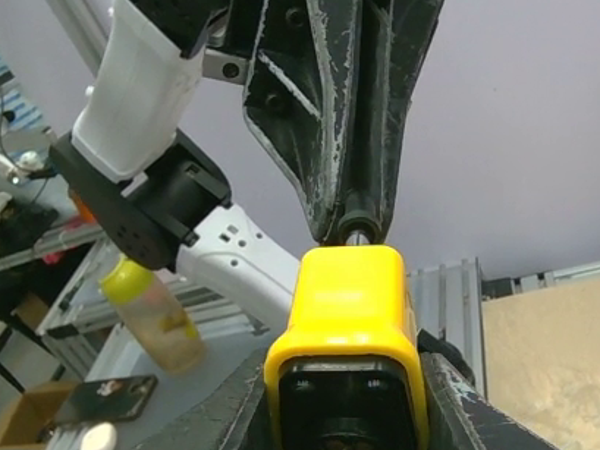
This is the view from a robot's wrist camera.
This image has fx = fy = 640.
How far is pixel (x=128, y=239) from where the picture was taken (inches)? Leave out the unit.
21.2
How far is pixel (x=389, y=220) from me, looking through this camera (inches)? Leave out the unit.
6.8
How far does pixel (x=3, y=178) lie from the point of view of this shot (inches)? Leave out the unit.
60.7
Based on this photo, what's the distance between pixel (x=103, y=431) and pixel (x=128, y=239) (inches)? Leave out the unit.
14.8
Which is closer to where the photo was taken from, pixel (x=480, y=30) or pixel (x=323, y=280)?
pixel (x=323, y=280)
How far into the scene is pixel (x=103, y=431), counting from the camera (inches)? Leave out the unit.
31.7
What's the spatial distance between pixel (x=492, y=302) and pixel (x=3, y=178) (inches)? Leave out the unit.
48.3
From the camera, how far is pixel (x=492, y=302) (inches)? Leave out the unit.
29.0
